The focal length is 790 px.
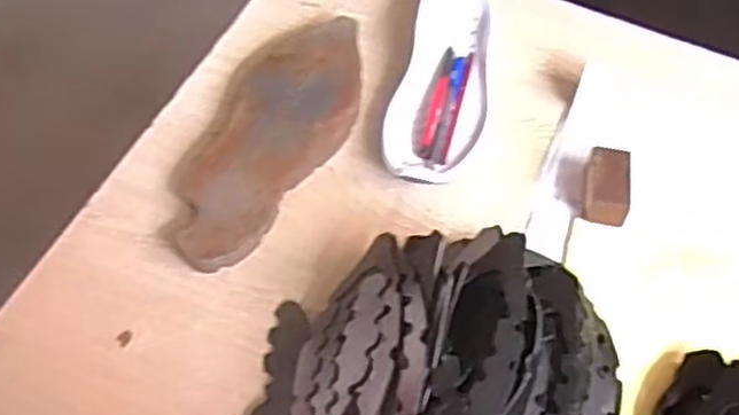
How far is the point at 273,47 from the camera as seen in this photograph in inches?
31.52

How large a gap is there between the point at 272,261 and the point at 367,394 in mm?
173

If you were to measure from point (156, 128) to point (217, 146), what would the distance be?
0.223 ft

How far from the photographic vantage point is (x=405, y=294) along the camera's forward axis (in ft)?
1.92

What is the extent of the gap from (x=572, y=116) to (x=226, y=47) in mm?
358

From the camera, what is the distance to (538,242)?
690 mm

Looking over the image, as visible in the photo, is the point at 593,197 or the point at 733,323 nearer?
the point at 733,323

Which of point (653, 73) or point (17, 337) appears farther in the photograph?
point (653, 73)

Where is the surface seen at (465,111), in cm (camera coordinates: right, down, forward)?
(9.2, -9.2, 75.2)

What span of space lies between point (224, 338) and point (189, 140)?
0.656ft

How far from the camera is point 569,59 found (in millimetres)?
798

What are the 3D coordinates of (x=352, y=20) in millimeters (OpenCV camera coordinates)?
(-17, -195, 815)

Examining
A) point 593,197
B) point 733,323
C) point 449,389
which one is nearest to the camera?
point 449,389

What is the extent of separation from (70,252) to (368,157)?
0.881ft

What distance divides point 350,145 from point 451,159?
0.10m

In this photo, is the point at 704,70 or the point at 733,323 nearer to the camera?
the point at 733,323

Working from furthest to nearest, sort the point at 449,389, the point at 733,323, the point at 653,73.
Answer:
the point at 653,73
the point at 733,323
the point at 449,389

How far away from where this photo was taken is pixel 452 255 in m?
0.58

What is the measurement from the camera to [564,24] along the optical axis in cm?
80.8

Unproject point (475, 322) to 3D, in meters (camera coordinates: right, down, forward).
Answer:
(0.073, 0.079, 0.546)

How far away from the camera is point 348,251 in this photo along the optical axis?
692mm

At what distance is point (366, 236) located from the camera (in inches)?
27.56

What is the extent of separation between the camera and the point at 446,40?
0.79 metres
